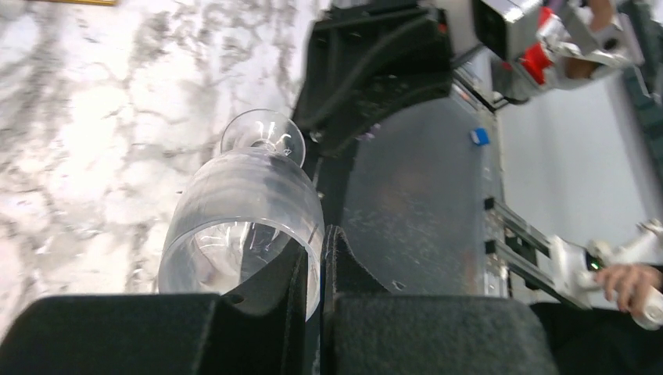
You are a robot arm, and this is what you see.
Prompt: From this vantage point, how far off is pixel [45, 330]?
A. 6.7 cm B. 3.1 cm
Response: B.

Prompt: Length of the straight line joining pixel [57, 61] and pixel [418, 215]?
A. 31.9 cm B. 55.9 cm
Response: B.

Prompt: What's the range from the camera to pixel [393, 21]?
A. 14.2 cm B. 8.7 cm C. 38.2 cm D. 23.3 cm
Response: D.

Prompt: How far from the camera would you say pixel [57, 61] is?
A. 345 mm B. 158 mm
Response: A.

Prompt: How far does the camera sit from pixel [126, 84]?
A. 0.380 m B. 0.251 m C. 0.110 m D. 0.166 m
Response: A.

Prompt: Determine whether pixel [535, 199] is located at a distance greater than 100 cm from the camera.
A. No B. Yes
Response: B.

